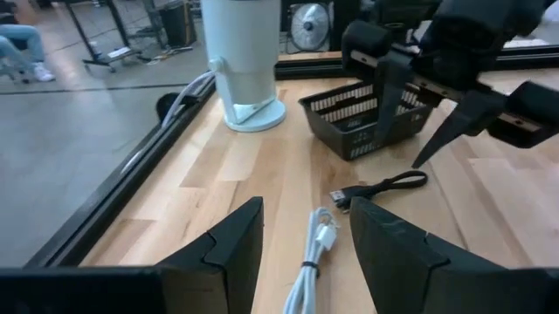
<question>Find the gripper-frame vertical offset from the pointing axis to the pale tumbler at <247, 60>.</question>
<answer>5 centimetres up</answer>
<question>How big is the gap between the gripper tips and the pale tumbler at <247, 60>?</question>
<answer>31 centimetres</answer>
